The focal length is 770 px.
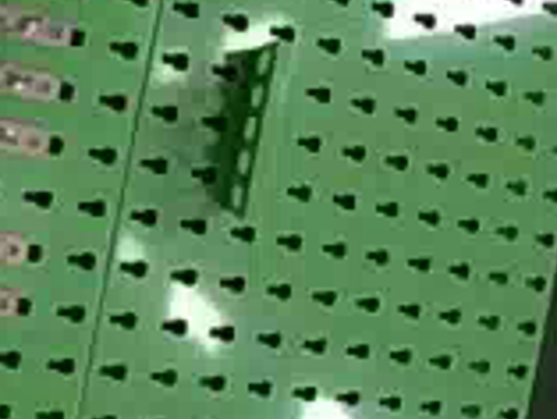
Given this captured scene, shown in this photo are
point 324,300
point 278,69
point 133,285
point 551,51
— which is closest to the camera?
point 278,69

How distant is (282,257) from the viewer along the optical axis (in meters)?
0.763

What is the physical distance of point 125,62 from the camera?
2.274 feet

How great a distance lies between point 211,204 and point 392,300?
219 mm

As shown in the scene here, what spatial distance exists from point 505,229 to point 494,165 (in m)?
0.071

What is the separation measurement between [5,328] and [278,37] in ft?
1.233

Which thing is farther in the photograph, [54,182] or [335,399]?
[335,399]

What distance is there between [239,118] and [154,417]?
29.5cm

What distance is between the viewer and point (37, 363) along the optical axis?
69.3 centimetres

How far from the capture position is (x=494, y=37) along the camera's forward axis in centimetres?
82.3

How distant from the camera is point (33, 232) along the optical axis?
0.679 metres

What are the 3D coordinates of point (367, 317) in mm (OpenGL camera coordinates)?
(88, -109, -803)

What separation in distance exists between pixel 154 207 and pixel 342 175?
0.631ft

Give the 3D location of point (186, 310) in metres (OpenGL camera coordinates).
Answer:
(-0.090, -0.096, -0.736)

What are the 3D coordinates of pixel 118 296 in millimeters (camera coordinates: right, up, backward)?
(-150, -81, -712)

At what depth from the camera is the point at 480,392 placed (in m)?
0.860

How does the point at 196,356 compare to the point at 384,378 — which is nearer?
the point at 196,356

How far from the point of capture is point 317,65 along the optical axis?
0.759 metres

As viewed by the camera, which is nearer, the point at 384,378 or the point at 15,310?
the point at 15,310

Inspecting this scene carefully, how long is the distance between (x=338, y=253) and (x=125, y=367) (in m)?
0.238

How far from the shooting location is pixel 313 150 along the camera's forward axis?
77.0 cm

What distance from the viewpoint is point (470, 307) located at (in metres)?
0.841

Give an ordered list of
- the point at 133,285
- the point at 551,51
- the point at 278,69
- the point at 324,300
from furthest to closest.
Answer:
the point at 551,51
the point at 324,300
the point at 133,285
the point at 278,69
